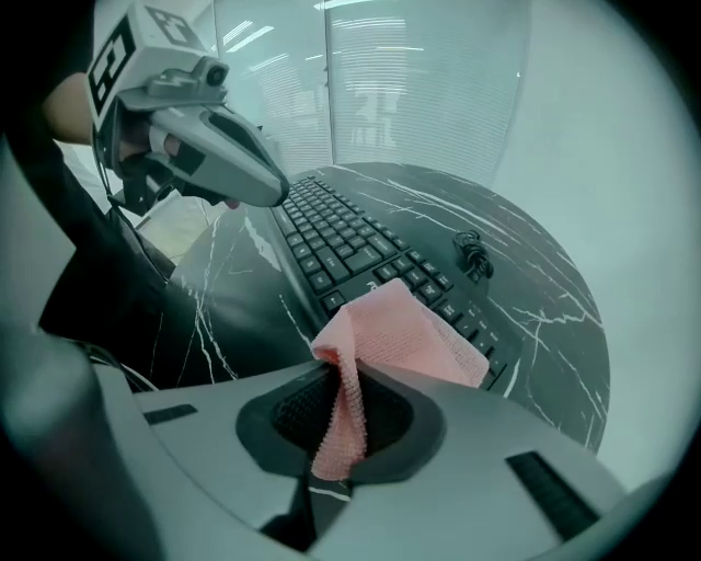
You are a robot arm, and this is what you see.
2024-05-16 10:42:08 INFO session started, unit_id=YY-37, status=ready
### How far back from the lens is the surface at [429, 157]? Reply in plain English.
Around 0.840 m.

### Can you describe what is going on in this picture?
A gripper holds a pink cloth over a black keyboard on a dark, round table with white veining. Another hand-held gripper with black-and-white markers is on the left, near the far end of the keyboard. Behind the table are glass panels with blinds and a pale wall.

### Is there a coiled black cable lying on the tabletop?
Yes, a coiled black cable is lying there.

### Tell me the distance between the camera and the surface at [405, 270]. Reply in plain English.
Depth: 0.154 m.

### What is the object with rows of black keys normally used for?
It is used for typing text and commands into a computer.

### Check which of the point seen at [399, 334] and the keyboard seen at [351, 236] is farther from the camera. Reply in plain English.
the keyboard

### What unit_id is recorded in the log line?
YY-37

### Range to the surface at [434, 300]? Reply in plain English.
Roughly 0.133 m.

